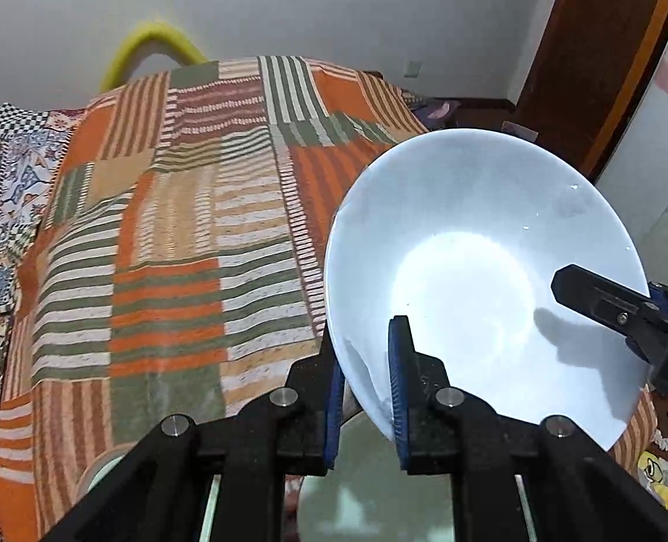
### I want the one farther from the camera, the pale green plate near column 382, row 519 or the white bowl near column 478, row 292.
pale green plate

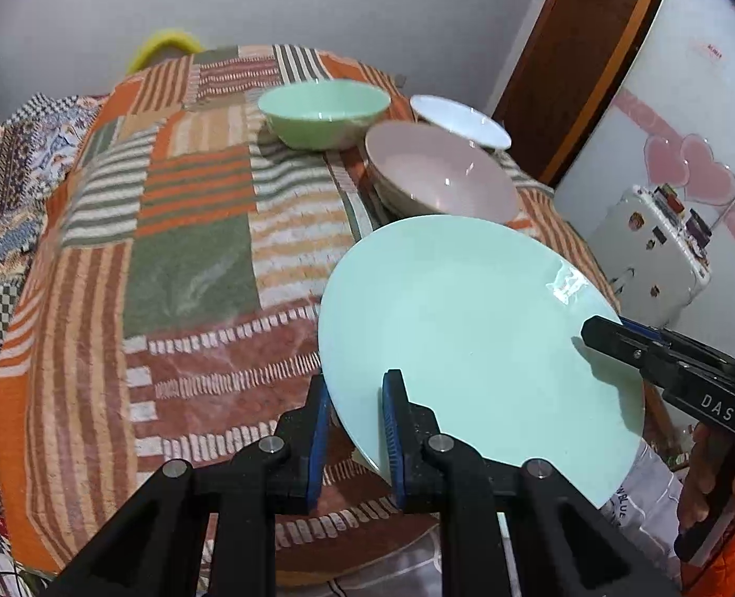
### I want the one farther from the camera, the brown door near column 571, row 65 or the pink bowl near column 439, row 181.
brown door

